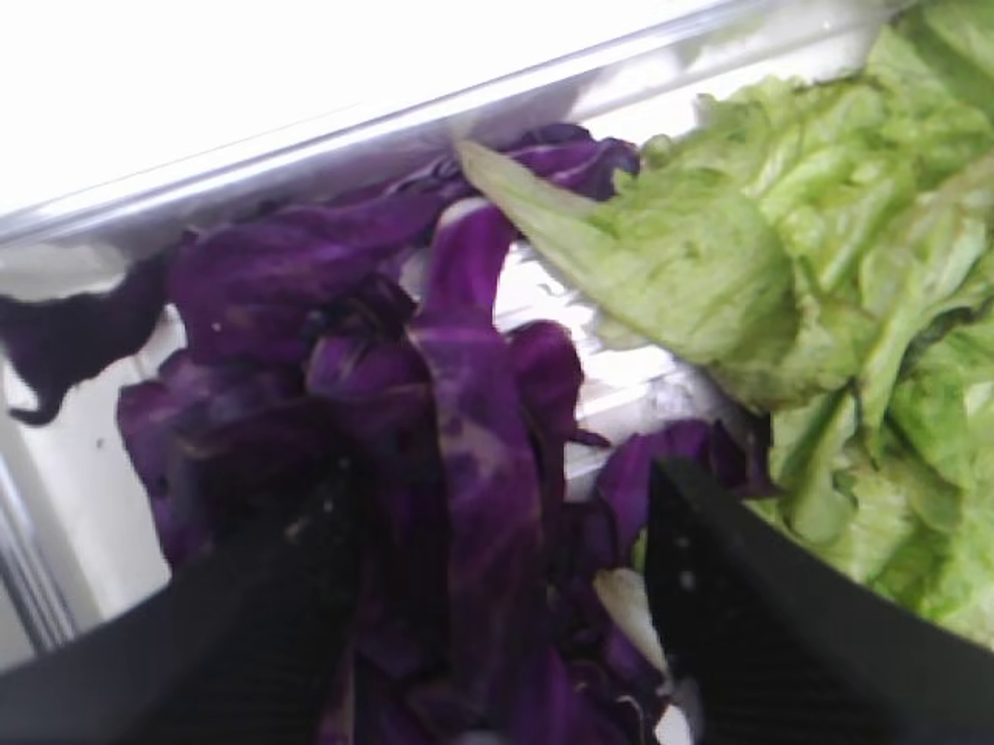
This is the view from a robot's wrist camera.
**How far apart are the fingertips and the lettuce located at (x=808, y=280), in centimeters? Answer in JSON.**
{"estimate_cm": 6.4}

